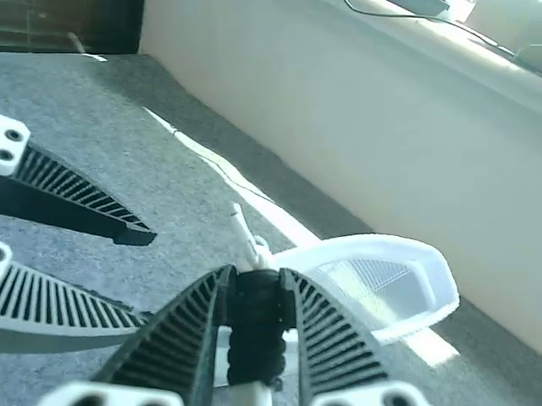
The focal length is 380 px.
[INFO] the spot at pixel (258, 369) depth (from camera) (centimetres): 12
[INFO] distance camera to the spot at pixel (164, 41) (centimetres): 70
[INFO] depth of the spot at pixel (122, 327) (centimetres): 15
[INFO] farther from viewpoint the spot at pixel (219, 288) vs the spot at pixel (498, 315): spot at pixel (498, 315)
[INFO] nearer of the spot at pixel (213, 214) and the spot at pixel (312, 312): spot at pixel (312, 312)
